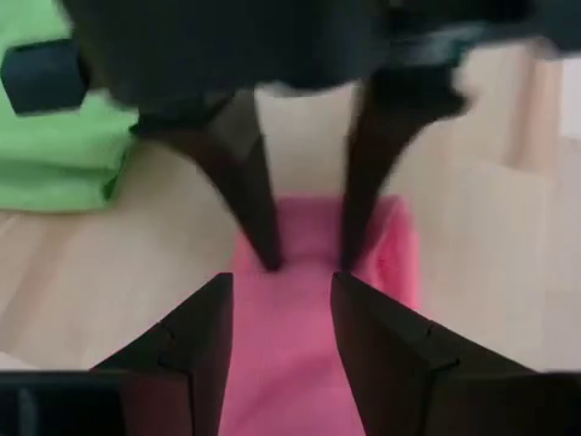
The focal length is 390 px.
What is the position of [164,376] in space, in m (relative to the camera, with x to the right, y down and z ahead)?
(-0.016, 0.020, 0.049)

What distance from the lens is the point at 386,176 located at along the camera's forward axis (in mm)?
135

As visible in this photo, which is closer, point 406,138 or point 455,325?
point 406,138

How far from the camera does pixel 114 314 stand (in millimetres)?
174

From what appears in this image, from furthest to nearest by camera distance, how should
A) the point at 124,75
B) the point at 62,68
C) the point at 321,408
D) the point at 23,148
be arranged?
the point at 23,148, the point at 321,408, the point at 62,68, the point at 124,75

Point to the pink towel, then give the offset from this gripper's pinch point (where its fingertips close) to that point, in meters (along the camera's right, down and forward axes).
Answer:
[321,327], offset (0.013, 0.027, 0.060)

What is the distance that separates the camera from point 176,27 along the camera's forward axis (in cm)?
5.7

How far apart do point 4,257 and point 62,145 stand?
64 mm

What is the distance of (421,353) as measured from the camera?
0.066m

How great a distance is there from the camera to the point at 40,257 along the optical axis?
184 millimetres

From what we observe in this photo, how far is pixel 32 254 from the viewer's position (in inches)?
7.25

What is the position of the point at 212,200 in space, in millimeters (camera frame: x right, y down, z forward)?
(-40, -9, 196)

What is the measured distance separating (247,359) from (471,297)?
101 millimetres

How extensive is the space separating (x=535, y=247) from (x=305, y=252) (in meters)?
0.104

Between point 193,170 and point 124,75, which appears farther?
point 193,170

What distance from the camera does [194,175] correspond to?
20.1 cm

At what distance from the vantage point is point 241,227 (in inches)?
6.09

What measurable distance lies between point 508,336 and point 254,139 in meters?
0.134
